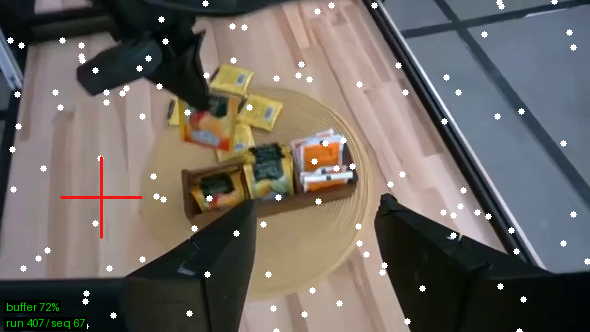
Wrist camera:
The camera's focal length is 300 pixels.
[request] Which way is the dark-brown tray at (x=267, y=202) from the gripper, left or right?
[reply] left
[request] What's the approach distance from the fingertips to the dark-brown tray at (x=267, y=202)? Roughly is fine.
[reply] 28 cm
